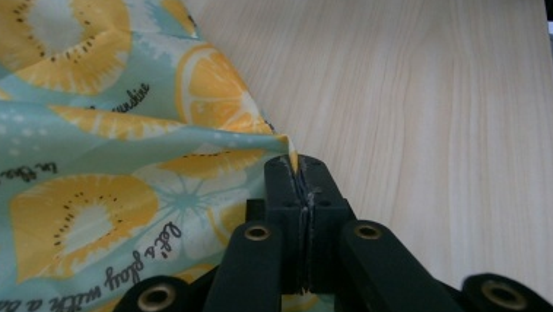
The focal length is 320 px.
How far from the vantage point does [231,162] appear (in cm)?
13.6

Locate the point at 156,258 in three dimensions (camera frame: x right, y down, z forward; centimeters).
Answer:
(-4.2, 3.6, 11.0)

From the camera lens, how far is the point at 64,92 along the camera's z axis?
16.3 centimetres

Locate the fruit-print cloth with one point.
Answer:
(104,152)

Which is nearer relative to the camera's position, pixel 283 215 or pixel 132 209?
pixel 283 215

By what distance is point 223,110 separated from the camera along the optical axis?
0.157m

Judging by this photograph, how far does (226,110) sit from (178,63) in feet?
0.117

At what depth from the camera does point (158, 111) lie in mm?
162

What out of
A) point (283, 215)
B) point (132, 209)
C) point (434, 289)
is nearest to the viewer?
point (434, 289)

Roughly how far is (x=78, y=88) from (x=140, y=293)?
0.476ft

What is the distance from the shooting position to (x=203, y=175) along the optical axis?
134mm

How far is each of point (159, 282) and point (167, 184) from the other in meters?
0.073

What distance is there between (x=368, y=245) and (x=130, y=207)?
0.322ft

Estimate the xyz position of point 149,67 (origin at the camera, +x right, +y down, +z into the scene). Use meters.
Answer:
(-0.066, -0.046, 0.161)

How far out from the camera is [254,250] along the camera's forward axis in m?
0.068

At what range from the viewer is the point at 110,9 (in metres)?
0.170

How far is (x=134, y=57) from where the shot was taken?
0.162 meters

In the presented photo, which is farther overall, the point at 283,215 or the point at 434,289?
the point at 283,215
